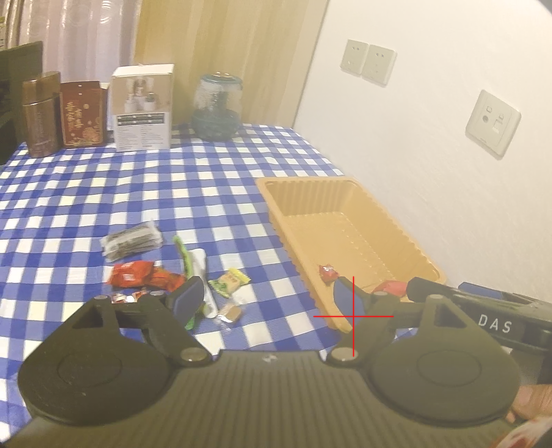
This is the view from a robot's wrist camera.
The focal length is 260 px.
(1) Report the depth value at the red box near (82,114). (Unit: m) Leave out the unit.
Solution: 0.443
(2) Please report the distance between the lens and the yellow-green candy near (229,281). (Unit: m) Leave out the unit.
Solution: 0.313
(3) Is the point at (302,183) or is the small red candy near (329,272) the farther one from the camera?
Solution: point at (302,183)
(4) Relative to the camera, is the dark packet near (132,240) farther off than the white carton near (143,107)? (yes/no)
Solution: no
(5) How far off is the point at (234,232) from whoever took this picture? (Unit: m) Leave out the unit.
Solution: 0.399
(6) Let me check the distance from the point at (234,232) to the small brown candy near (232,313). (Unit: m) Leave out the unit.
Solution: 0.148
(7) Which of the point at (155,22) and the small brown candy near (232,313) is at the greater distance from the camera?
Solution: point at (155,22)
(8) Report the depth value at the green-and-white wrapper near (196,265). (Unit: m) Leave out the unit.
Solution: 0.310
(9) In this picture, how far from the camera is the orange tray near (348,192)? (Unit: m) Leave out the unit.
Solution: 0.484
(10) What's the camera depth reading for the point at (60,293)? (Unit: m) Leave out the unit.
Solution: 0.239
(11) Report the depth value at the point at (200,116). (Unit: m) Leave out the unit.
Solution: 0.587
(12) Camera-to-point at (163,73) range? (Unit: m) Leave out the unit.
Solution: 0.439
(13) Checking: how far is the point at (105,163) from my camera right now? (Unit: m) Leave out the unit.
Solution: 0.470
